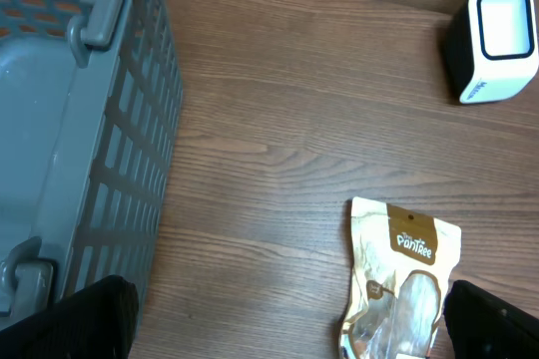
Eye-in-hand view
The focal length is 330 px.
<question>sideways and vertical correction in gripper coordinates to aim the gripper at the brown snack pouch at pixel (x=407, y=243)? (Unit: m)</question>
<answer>0.137m right / 0.157m down.</answer>
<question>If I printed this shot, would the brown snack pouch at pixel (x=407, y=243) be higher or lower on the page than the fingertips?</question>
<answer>Higher.</answer>
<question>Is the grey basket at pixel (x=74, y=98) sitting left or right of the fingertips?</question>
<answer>Left.</answer>
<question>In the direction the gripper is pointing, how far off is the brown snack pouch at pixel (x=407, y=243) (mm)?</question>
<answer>231mm.</answer>
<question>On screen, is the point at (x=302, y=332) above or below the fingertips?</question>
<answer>Below.</answer>
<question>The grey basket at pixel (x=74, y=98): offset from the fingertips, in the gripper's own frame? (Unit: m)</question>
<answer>0.104m left / 0.039m up / 0.087m forward.</answer>
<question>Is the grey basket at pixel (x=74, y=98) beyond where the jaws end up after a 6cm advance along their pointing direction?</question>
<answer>Yes.</answer>
